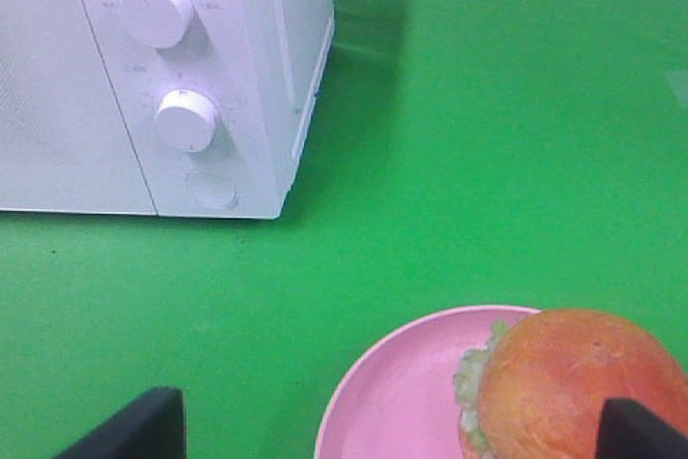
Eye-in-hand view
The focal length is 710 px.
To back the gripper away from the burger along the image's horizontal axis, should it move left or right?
Left.
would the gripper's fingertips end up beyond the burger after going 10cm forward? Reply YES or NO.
NO.
